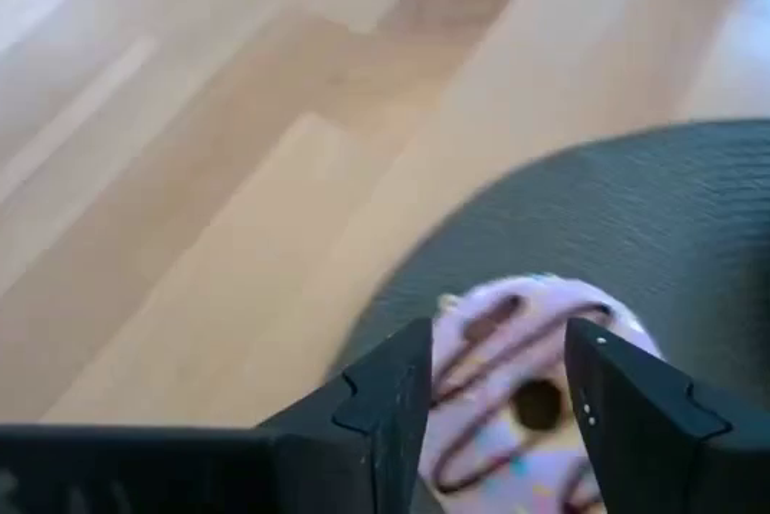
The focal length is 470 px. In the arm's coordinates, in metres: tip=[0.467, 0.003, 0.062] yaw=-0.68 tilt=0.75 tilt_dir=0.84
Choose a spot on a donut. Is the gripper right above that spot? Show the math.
Donut: pixel (520, 385)
Going straight down, the gripper lands at: (468, 376)
Error right in the image ~ 0.018 m
Error up in the image ~ -0.003 m
Image right, in the arm's axes = (cos(yaw), sin(yaw)) = (cos(-0.68), sin(-0.68)) = (0.778, -0.629)
Image up, in the arm's axes = (-sin(yaw), cos(yaw)) = (0.629, 0.778)
Move = error right * image right + error up * image up = 0.018 * (0.778, -0.629) + (-0.003) * (0.629, 0.778) = (0.012, -0.014) m
Target = tip + move = (0.467, 0.003) + (0.012, -0.014) = (0.479, -0.011) m
Length of the move = sqrt(0.012**2 + (-0.014)**2) = 0.018 m
Lined up (within 0.02 m)? 0.018 < 0.02, so yes
